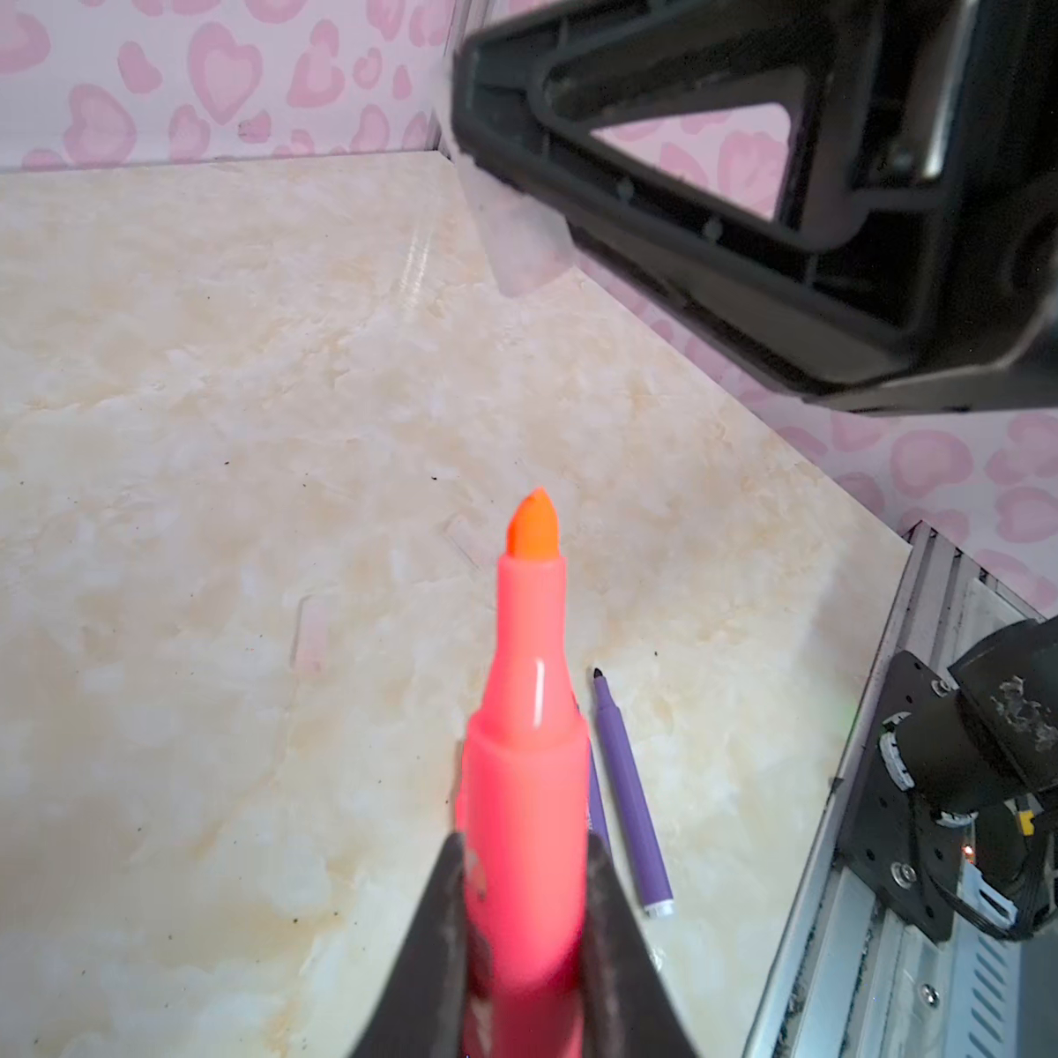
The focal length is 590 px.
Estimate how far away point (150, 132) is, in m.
0.537
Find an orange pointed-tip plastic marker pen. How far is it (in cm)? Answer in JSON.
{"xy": [515, 887], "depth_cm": 6.6}
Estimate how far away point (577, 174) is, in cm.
9.6
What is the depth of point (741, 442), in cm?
59.5
